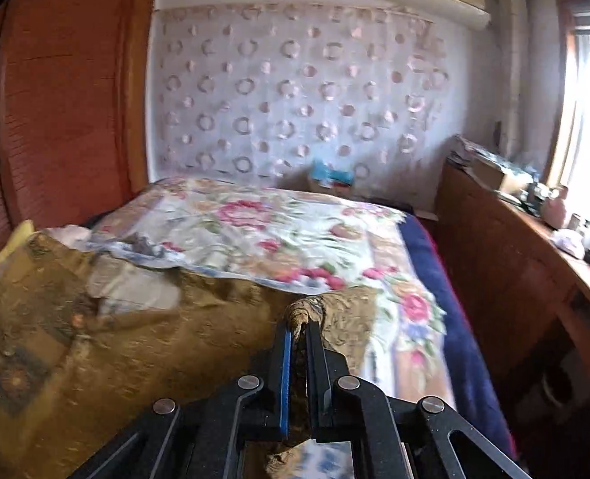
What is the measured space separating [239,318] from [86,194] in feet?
3.69

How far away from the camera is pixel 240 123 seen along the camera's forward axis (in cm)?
194.6

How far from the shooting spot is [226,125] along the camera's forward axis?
77.27 inches

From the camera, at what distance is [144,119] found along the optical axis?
1.88 metres

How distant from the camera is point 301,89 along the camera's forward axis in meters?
1.78

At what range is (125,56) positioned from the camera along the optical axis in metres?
0.93

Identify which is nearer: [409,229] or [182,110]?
[409,229]

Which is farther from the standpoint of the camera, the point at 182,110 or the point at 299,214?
the point at 182,110

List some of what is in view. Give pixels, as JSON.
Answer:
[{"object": "shirt", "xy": [122, 348]}]

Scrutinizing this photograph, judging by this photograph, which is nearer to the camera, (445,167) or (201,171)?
(445,167)

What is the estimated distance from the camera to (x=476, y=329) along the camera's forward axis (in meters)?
1.16

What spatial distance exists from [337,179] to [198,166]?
3.754ft

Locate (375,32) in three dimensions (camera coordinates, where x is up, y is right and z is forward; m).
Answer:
(1.493, 0.562, 1.477)

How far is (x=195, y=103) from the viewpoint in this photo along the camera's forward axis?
1.89 metres

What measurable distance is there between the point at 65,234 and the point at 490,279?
66.06 inches

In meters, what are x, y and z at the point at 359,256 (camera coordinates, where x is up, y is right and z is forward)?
(-0.062, 0.234, 0.985)

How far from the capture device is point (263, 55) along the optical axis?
1670 mm

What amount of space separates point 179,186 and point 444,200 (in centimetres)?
178.3
